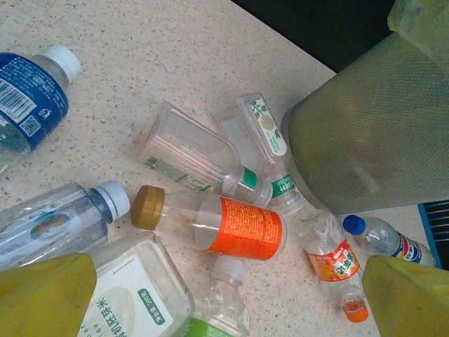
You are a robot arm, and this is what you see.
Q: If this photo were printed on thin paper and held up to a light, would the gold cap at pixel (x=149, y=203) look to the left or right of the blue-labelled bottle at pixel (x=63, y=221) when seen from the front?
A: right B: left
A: A: right
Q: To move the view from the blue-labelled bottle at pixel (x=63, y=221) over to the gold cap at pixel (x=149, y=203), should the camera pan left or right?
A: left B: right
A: B: right
